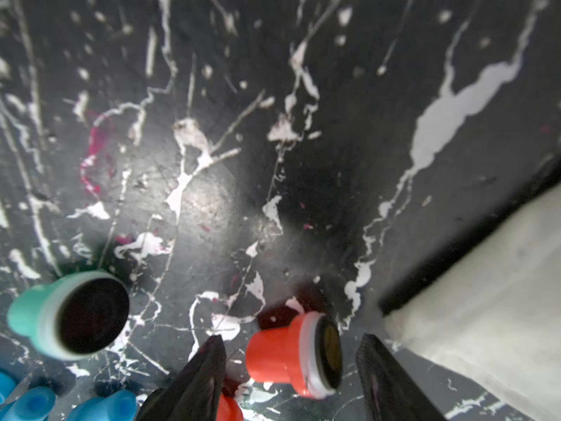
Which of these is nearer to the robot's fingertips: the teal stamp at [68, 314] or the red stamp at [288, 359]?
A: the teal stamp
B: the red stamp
B
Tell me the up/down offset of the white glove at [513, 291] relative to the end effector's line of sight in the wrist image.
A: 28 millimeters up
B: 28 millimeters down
A
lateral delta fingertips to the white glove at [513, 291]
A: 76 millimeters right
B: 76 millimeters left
A
